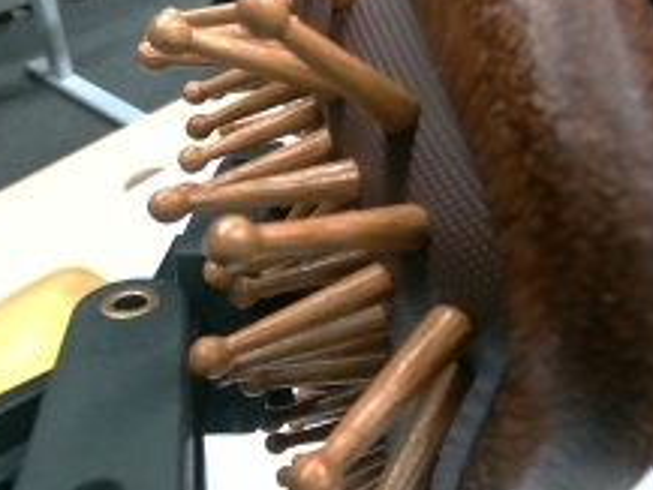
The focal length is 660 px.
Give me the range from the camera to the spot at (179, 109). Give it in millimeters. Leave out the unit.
627

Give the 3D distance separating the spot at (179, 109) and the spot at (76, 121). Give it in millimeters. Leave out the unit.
1316

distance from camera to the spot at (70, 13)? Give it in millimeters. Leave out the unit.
2294

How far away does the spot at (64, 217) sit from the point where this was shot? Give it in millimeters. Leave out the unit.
502

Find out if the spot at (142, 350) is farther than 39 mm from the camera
yes

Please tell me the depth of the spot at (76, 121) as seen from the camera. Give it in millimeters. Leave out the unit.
1809

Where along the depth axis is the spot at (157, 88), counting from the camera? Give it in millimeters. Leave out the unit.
1946

